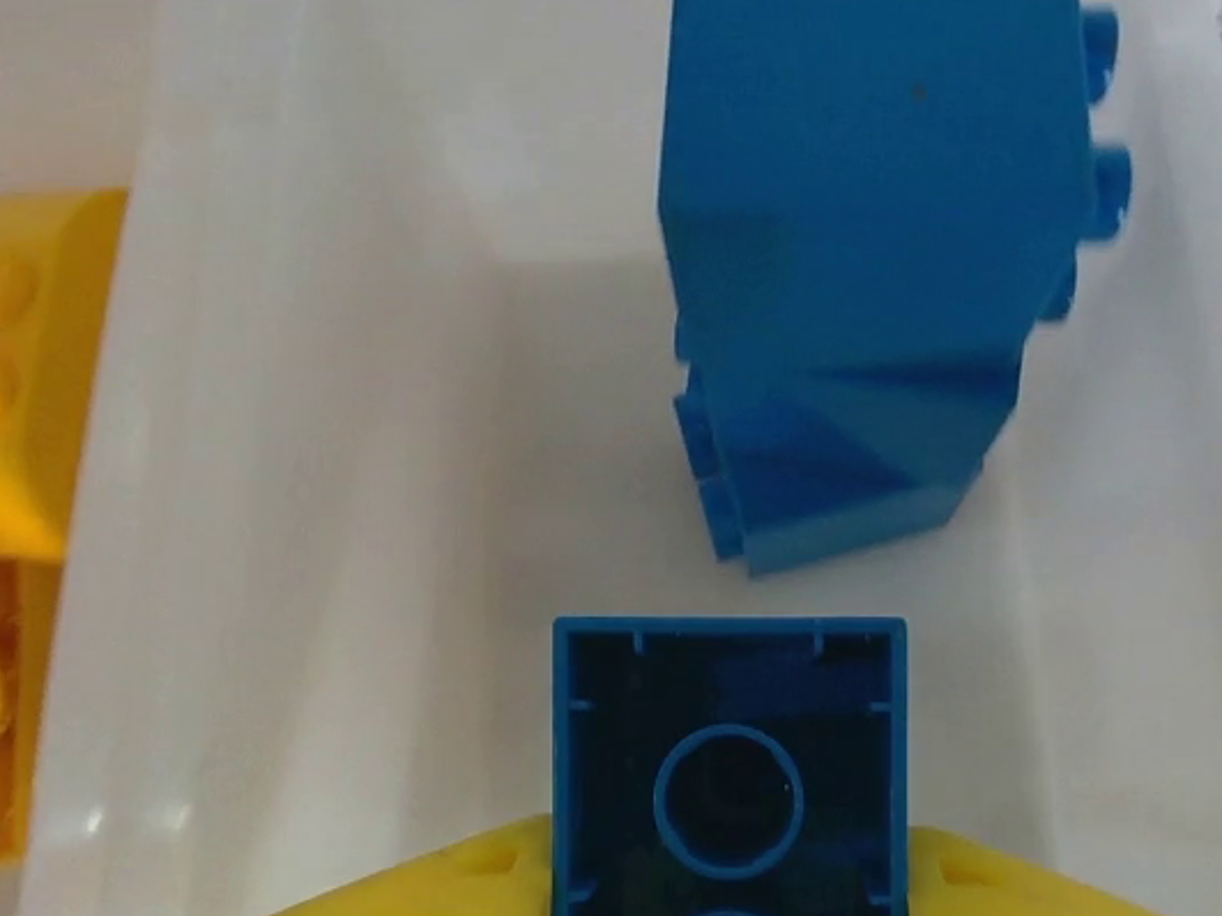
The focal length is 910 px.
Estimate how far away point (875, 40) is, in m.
0.083
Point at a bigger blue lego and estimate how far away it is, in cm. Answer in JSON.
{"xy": [887, 182], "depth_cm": 7.9}
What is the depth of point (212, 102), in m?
0.110
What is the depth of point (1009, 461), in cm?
17.1
